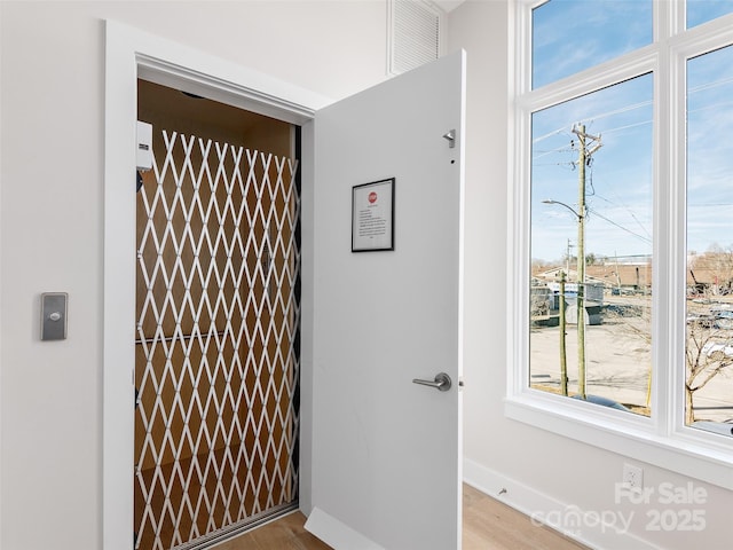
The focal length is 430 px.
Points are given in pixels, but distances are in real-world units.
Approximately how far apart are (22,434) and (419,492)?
4.39 ft

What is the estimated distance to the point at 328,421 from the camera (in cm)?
200

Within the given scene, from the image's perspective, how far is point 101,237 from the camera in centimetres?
146

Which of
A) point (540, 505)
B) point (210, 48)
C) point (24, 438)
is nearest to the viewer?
point (24, 438)

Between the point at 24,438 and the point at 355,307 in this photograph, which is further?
the point at 355,307

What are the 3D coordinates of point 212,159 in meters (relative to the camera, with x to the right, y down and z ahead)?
(-0.72, -0.54, 2.01)

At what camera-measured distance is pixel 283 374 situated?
2199mm

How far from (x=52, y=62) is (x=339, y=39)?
125cm

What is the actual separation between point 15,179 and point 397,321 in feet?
4.43

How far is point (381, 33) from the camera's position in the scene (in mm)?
2305

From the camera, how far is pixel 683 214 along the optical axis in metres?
1.81

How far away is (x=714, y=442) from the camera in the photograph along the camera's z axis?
169 cm

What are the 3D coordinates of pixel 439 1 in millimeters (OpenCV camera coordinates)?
(444, -1669, 2613)

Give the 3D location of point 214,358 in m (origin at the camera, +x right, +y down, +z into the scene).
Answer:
(-0.86, 0.47, 2.43)

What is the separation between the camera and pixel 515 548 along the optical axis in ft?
6.24

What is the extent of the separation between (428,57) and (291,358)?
1.94 metres

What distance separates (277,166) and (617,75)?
1.69m

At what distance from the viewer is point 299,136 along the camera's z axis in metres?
2.22

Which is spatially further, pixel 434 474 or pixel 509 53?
pixel 509 53

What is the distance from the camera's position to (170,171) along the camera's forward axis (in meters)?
2.03

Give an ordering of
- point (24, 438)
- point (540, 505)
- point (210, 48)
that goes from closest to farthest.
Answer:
point (24, 438), point (210, 48), point (540, 505)

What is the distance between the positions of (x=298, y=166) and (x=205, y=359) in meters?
1.05
